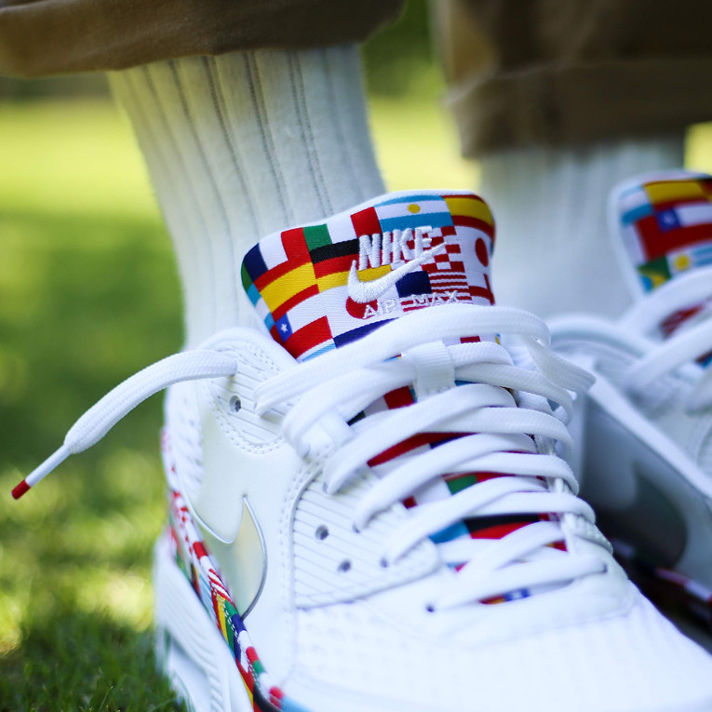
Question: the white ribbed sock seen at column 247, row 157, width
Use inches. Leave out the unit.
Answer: 3.7

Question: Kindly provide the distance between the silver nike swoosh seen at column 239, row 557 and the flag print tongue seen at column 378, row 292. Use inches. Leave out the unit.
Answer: 3.2

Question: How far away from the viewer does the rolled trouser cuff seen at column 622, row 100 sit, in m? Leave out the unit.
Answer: 0.488

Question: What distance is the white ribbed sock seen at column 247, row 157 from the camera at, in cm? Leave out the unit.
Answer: 39.7

